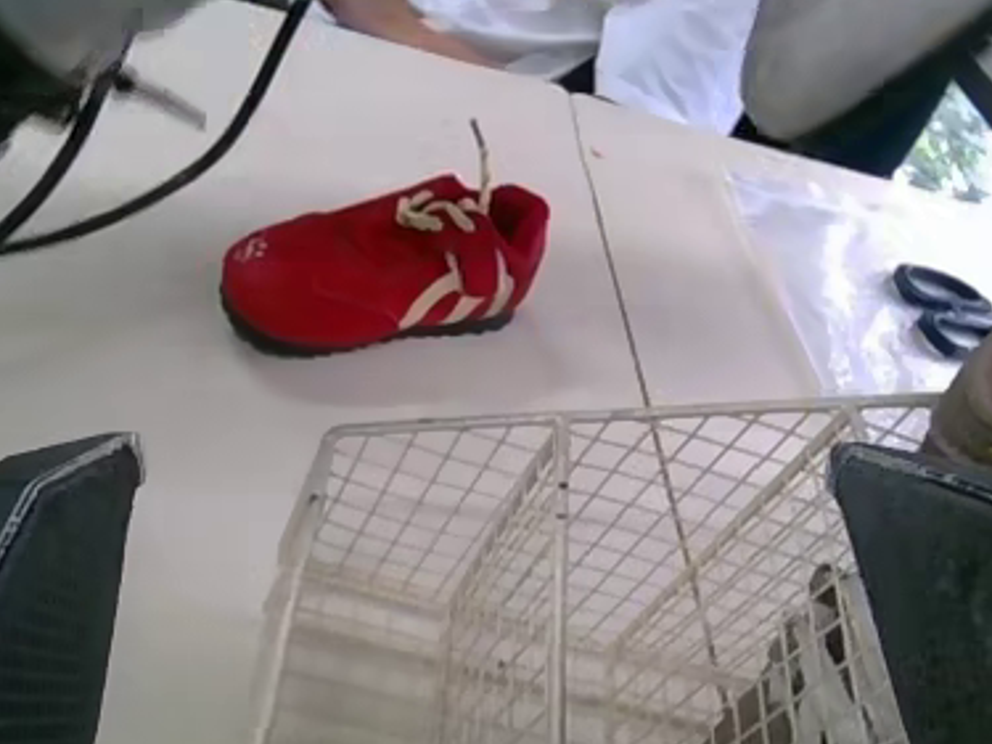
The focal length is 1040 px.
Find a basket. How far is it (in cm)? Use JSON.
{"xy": [686, 697], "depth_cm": 38.7}
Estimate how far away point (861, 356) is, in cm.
57.6
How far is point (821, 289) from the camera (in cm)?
60.9
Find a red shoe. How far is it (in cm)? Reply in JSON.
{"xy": [427, 260], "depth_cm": 44.6}
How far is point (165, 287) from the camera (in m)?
0.452
